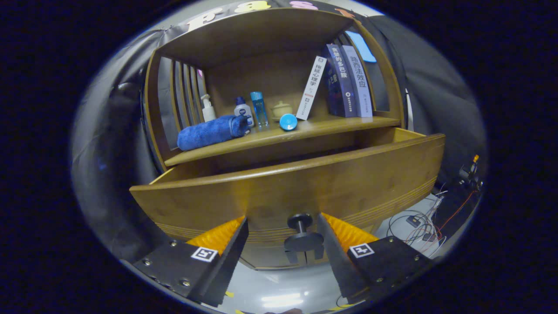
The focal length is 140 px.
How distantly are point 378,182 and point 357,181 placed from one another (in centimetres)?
3.2

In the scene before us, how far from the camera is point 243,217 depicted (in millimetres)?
137

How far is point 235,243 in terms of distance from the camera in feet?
0.301

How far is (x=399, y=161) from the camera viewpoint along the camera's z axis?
0.125 metres

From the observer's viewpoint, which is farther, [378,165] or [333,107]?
[333,107]

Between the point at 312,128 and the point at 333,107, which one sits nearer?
the point at 312,128

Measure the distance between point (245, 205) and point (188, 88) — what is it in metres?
0.464

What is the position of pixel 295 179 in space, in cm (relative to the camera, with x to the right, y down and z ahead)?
(1.2, 1.7, 12.6)

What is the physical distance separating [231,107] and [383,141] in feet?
1.778

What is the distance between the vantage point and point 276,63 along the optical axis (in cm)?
44.1

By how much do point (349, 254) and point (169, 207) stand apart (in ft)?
0.685

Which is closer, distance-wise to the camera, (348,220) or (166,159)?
(348,220)

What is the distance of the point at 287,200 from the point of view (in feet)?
0.442

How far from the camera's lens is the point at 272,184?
127 mm

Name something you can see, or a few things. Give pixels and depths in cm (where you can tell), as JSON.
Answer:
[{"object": "white bottle", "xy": [242, 110], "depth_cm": 45.5}, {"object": "dark round knob", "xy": [301, 235]}, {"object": "clear blue bottle", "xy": [259, 108]}, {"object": "pump bottle", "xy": [207, 108], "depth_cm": 41.5}, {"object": "small lidded jar", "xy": [281, 110], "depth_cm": 42.9}, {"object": "countertop shelf", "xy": [340, 124], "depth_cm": 24.2}]

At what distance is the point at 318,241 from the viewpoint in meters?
0.113

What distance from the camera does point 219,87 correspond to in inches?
18.40

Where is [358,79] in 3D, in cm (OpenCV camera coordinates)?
(18.9, -23.8, 25.7)
